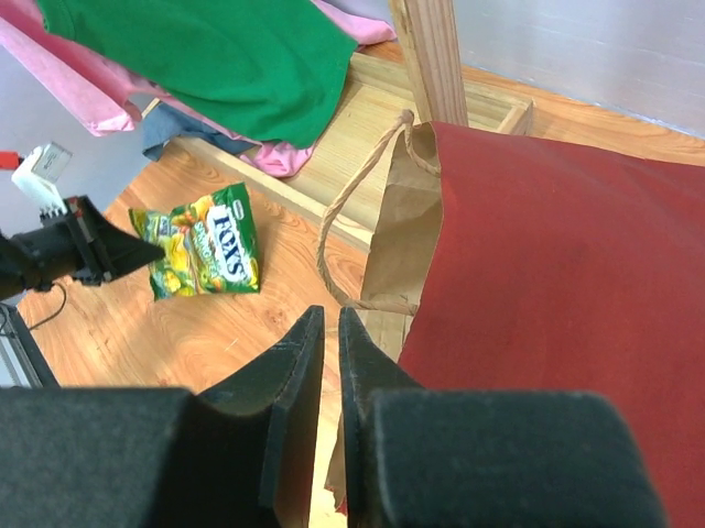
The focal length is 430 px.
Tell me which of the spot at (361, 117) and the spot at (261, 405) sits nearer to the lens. The spot at (261, 405).
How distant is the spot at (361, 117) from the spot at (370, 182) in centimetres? 11.5 cm.
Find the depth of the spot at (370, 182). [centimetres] 56.1 cm.
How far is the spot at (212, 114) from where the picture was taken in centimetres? 56.9 cm.
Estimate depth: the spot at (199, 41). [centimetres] 53.9 cm.
